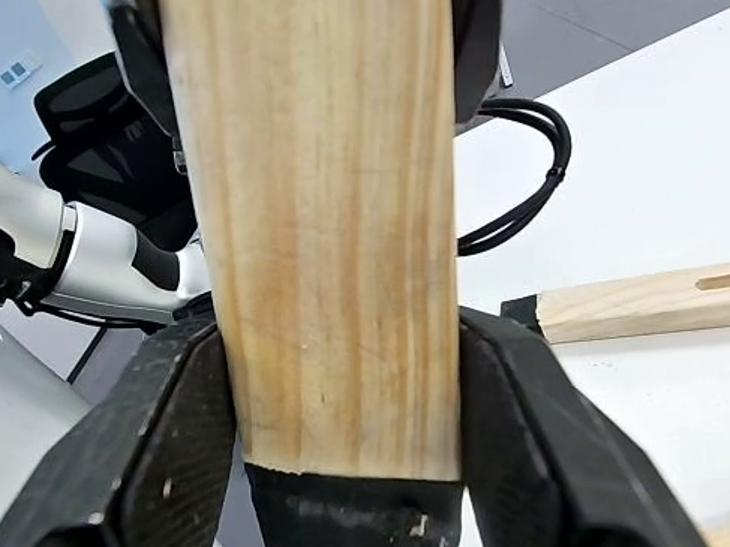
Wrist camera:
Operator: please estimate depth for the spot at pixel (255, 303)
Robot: ~7.7 centimetres.
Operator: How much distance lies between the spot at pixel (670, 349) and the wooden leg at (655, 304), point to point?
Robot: ~2.7 centimetres.
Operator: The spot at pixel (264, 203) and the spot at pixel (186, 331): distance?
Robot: ~2.5 centimetres.
